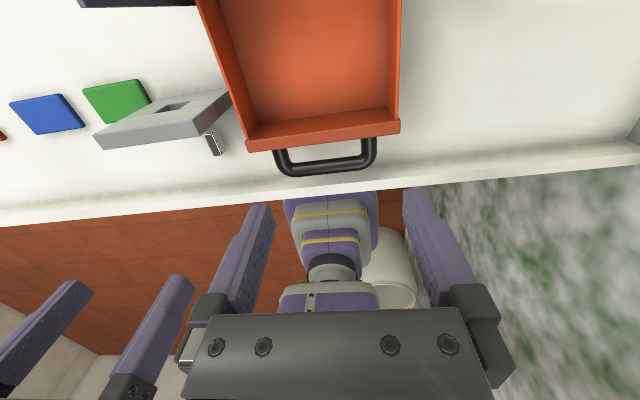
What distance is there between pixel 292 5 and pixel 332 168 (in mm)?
141

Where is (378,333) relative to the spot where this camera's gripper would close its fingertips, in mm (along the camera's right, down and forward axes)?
(6, 29, -70)

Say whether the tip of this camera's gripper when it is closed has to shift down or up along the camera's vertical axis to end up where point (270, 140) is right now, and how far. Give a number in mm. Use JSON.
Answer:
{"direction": "up", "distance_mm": 60}

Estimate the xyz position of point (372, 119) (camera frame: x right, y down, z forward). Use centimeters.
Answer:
(4.7, -7.3, 22.1)

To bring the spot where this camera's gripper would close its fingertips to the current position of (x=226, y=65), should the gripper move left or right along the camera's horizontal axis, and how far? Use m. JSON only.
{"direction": "left", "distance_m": 0.085}

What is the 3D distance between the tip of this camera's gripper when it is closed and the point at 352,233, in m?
0.47

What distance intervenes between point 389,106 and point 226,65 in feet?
0.48

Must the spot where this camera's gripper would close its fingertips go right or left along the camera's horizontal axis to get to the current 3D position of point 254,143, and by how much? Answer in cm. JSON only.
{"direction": "left", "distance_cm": 7.0}

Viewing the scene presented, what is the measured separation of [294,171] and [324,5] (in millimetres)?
143

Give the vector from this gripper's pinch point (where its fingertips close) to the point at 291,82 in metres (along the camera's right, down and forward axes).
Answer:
(-0.035, -0.117, 0.105)

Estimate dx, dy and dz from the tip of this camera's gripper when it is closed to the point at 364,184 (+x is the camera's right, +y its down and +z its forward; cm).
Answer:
(4.6, -2.3, 16.9)

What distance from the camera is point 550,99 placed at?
0.26 m

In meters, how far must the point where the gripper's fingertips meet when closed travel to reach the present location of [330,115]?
0.15

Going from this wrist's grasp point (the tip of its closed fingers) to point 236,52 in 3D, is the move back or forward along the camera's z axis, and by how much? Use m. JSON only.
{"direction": "forward", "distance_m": 0.091}

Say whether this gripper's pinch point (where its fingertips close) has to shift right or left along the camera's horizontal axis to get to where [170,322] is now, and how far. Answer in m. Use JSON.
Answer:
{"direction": "left", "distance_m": 0.091}

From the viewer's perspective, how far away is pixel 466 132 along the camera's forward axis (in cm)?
28.3

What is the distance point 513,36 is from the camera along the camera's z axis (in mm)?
224

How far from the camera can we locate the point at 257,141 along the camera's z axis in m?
0.23

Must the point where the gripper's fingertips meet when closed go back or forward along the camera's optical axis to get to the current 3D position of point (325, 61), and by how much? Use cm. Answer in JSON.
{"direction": "forward", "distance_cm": 9.2}

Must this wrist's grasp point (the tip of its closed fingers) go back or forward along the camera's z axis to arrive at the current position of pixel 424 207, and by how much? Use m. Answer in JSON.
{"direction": "back", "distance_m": 0.024}
